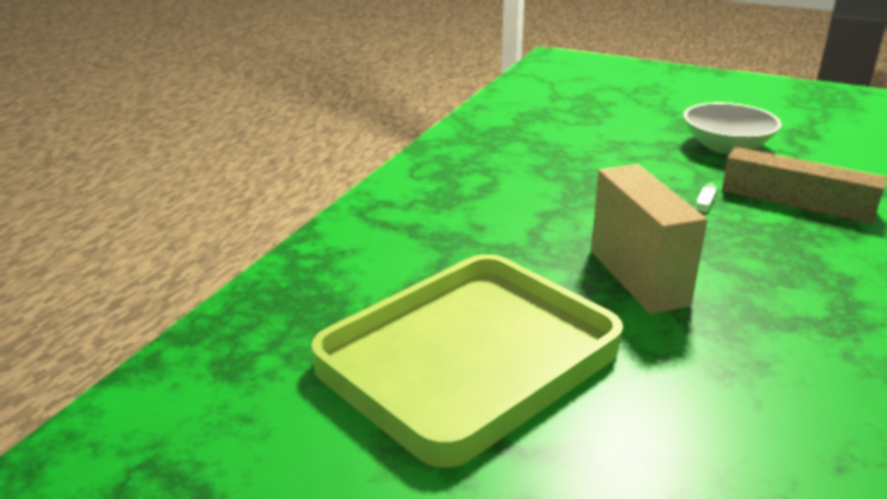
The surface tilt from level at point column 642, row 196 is 1 deg.
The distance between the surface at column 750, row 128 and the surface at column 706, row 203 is 23.9 cm.
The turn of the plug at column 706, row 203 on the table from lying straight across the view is 63 deg.
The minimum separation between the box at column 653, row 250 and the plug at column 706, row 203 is 11.6 cm.
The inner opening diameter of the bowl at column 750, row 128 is 11.2 cm.
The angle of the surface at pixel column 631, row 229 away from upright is 0 deg.
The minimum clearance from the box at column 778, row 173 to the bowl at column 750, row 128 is 4.8 cm.
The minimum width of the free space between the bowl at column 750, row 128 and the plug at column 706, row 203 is 9.2 cm.
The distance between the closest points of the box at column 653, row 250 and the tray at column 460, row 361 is 5.3 cm.
